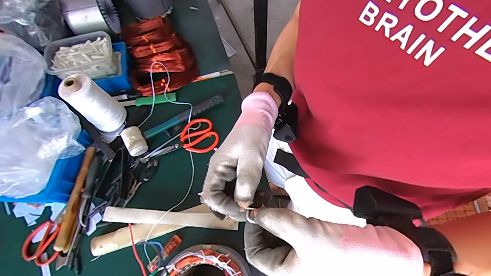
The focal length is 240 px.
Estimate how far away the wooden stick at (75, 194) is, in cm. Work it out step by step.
Edge pixels: (92, 146), (60, 251)
Actual span ≈ 27.0 cm
Apparent span = √((92 − 60)² + (251 − 146)²) = 110 px
Depth = focal length × actual span ÷ apparent span = 240 × 27.0 ÷ 110 = 58.9 cm
